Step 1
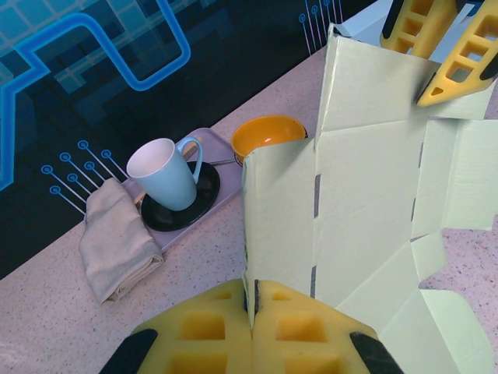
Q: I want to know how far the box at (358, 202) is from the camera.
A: Depth: 163 millimeters.
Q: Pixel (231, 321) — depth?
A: It's 68 millimeters away.
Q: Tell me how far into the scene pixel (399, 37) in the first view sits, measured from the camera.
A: About 177 millimeters from the camera.
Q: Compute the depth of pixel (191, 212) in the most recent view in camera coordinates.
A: Around 499 millimeters.
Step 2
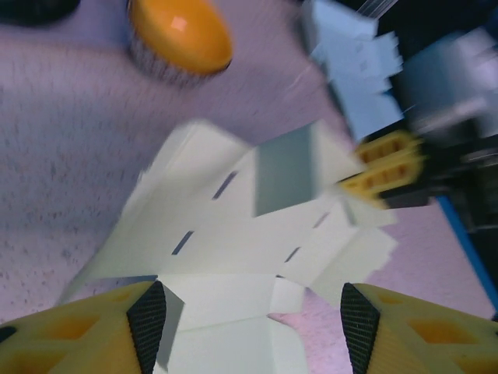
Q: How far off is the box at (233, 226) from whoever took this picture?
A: 214 millimeters or so.
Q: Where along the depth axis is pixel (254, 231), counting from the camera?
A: About 234 millimeters from the camera.
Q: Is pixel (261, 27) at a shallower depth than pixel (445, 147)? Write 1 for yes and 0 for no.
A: 0
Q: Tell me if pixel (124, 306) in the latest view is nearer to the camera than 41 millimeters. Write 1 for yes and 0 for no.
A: 0
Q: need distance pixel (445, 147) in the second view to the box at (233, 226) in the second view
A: Around 143 millimeters.
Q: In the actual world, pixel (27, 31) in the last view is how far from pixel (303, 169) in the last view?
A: Around 297 millimeters.
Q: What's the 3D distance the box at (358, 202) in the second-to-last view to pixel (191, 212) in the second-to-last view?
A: Approximately 371 millimeters.
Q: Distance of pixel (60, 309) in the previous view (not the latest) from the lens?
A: It's roughly 476 millimeters from the lens.
